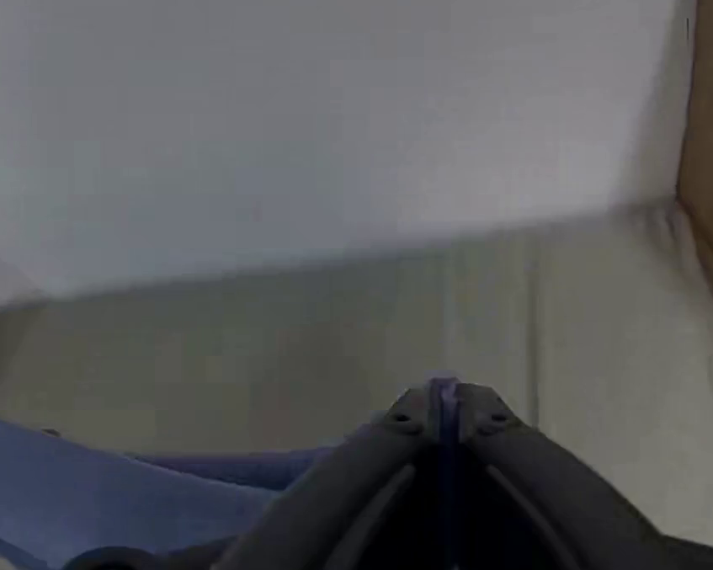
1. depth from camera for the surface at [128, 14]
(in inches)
I'd say 21.1 in.
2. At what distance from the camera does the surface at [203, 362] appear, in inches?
Its depth is about 26.7 in.
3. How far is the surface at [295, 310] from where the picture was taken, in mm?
I'd estimate 708 mm.
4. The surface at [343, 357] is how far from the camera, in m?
Around 0.625 m.
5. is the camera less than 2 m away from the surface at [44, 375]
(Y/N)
Y
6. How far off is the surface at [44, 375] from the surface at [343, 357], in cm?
Around 55.0 cm.
